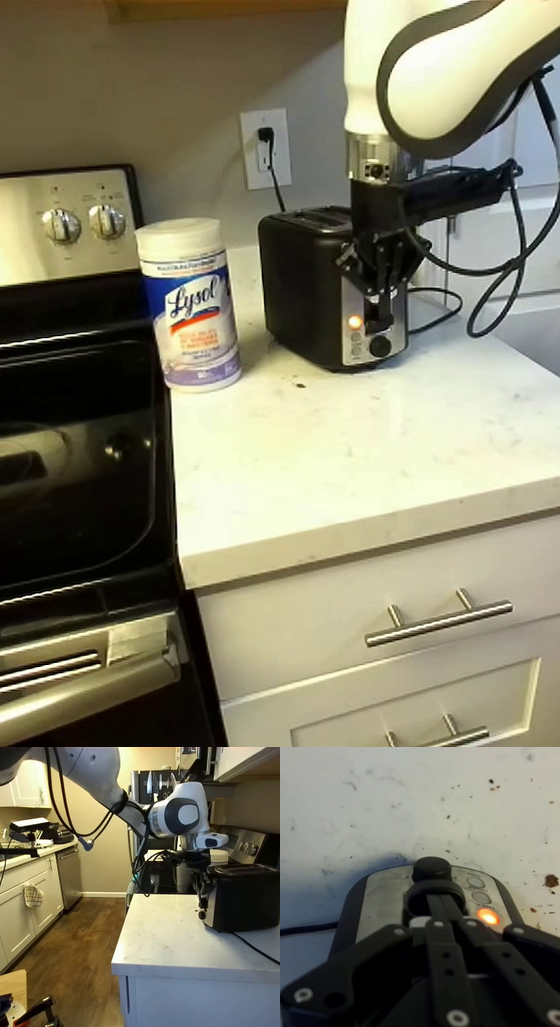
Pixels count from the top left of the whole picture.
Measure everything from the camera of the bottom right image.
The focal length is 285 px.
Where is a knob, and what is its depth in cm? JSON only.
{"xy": [431, 869], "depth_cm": 20.5}
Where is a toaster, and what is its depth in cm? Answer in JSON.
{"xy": [384, 899], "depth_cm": 20.2}
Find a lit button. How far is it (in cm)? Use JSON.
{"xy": [488, 916], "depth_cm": 18.7}
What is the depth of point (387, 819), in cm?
24.0
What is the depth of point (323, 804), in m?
0.24
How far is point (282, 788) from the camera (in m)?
0.23
